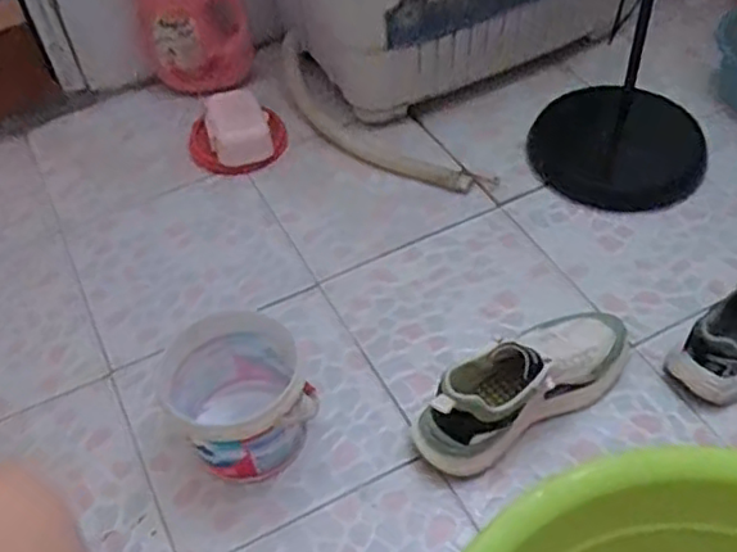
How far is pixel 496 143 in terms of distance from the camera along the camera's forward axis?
1.20 meters

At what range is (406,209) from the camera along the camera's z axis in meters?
1.13

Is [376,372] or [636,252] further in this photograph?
[636,252]

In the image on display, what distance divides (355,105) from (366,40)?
121mm

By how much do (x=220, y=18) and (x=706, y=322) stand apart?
0.85 metres

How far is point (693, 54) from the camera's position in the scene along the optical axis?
1.29 metres

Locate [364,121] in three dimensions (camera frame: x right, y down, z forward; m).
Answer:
(-0.007, -0.249, 1.240)

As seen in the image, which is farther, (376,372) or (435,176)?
(435,176)

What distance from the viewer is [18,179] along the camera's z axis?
1.08 meters

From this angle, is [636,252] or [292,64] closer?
[636,252]

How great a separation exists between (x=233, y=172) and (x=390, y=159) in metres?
0.24

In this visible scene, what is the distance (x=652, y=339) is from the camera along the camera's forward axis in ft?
3.09

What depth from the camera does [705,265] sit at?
101.3 cm

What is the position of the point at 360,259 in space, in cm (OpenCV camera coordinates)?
(-1.1, -2.2, 105.7)

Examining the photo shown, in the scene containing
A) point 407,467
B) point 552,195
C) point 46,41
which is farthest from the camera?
point 46,41

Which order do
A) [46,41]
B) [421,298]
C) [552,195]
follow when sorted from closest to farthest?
[421,298]
[552,195]
[46,41]

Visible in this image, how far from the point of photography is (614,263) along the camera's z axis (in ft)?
3.37

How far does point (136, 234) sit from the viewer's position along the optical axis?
3.483 feet

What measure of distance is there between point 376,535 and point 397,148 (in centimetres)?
61.9

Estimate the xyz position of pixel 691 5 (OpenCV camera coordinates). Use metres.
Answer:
(0.542, -0.453, 1.294)

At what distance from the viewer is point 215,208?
1.11 meters

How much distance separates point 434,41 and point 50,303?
26.11 inches

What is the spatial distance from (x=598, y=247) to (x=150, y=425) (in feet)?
2.04
